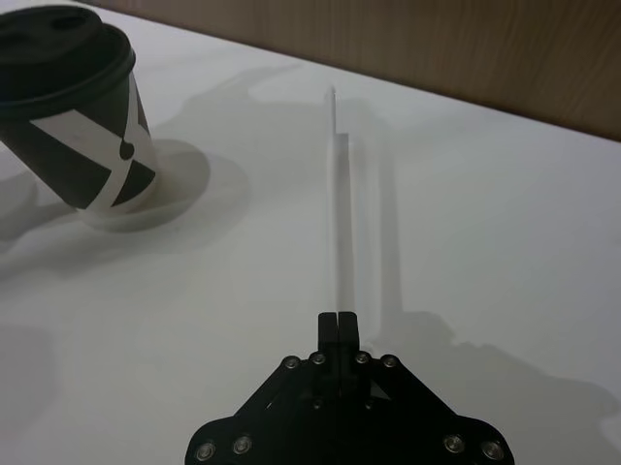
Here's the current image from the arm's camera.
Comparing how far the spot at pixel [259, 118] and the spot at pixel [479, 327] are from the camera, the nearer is the spot at pixel [479, 327].
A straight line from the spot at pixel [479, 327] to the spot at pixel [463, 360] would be 22 millimetres long.
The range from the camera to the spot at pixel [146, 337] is 203 millimetres.
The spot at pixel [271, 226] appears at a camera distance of 249 millimetres.
